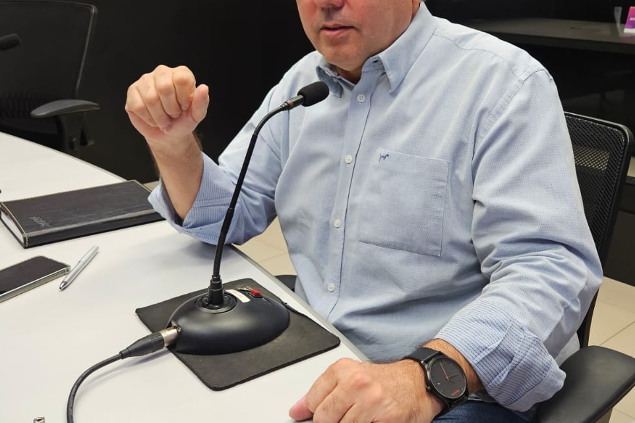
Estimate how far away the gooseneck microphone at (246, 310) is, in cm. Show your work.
Edge pixels: (323, 81), (204, 354)
Real size across the view: about 40.5 cm
Size in pixels = sqrt((323 - 204)^2 + (354 - 81)^2) = 298 px
Focal length: about 660 px
Depth = focal length * real size / size in pixels = 660 * 40.5 / 298 = 89.7 cm
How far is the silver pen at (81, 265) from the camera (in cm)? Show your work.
Edge pixels: (98, 246), (59, 289)
Real size across the view: about 9.8 cm
Size in pixels = sqrt((98 - 59)^2 + (289 - 246)^2) = 58 px
Depth = focal length * real size / size in pixels = 660 * 9.8 / 58 = 111.5 cm
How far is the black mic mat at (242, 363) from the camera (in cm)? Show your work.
Edge pixels: (136, 310), (339, 341)
Real size across the view: about 26.9 cm
Size in pixels = sqrt((339 - 136)^2 + (341 - 310)^2) = 205 px
Depth = focal length * real size / size in pixels = 660 * 26.9 / 205 = 86.6 cm
